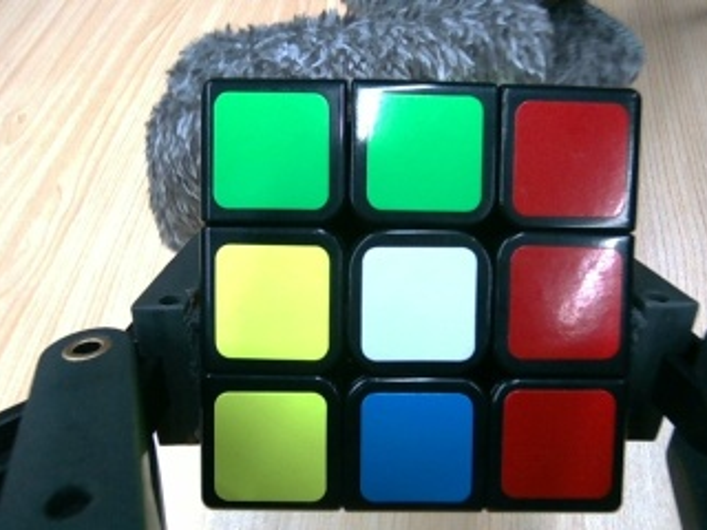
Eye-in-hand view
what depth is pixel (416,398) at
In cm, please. 7.1 centimetres
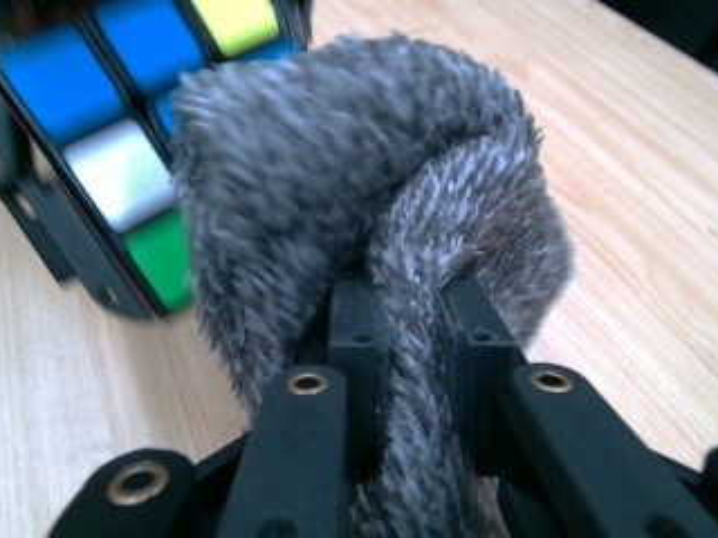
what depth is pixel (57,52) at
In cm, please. 10.3 centimetres
